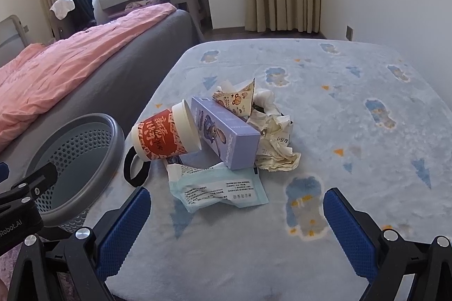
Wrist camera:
Find the true width of the red paper cup.
0.057 m.

The purple carton — depth?
0.227 m.

Tell me which of the red paper cup and the grey perforated bin sits nearer to the lens.
The red paper cup.

